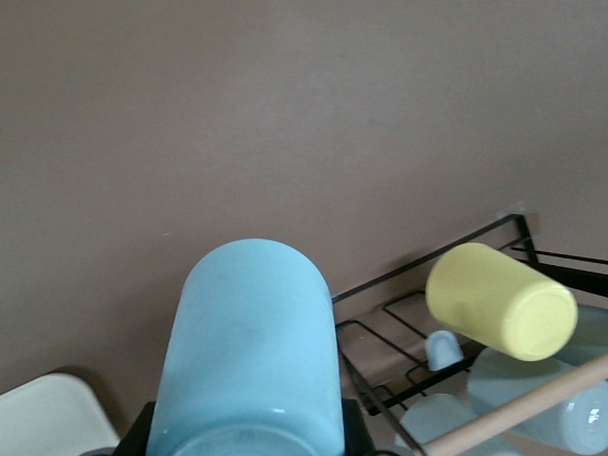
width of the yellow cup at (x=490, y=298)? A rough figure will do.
6 centimetres
